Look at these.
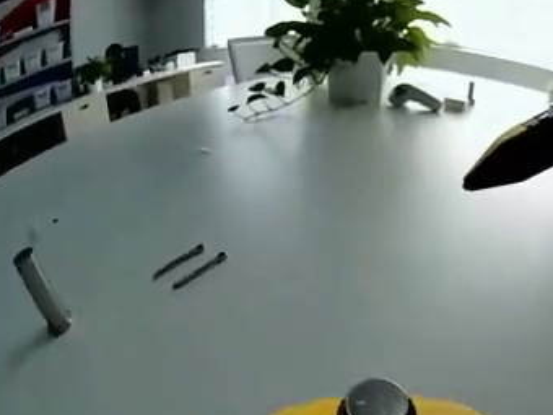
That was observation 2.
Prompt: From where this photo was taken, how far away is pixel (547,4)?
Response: 136 cm

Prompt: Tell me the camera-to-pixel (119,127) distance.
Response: 84 cm

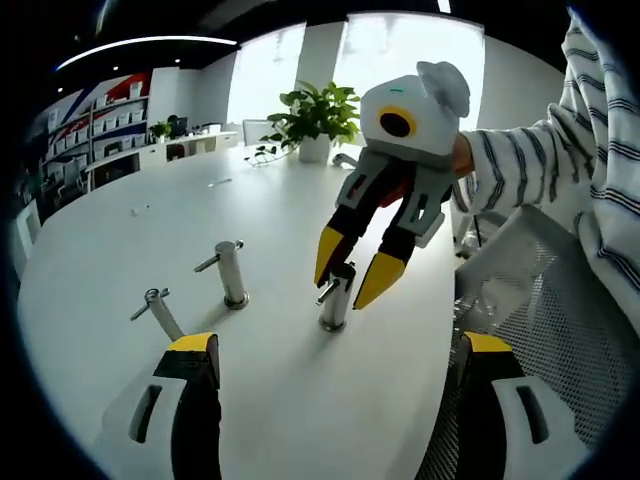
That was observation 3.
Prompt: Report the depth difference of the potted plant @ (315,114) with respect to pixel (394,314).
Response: 49 cm

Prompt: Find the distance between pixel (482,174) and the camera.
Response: 18 cm

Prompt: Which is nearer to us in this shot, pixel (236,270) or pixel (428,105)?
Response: pixel (428,105)

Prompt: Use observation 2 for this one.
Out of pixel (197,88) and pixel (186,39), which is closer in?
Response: pixel (197,88)

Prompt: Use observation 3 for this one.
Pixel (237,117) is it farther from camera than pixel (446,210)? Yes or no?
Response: yes

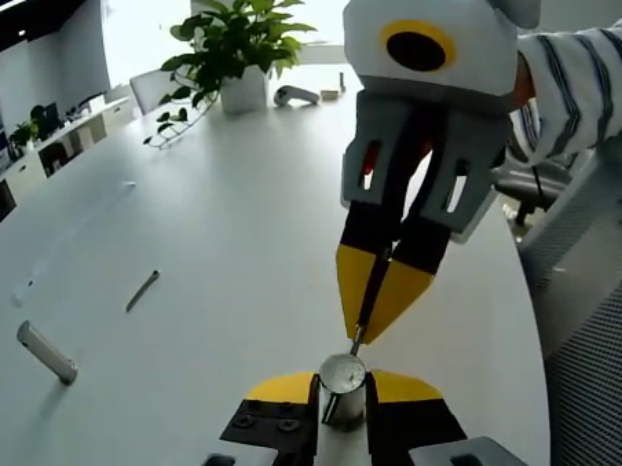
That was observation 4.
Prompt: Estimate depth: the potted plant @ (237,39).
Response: 59 cm

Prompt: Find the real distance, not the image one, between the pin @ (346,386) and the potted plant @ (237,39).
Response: 75 cm

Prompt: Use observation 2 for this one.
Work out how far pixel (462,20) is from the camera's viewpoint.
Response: 183 cm

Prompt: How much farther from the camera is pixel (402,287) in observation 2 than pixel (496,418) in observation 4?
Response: 9 cm

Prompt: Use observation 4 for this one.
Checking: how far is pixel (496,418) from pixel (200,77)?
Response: 82 cm

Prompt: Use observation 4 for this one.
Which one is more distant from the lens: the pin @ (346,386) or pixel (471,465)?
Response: the pin @ (346,386)

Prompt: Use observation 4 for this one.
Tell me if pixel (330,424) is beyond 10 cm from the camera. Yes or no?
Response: yes

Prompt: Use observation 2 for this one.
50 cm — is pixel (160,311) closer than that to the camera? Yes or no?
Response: yes

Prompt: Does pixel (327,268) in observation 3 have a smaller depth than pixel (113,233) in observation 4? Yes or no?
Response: yes

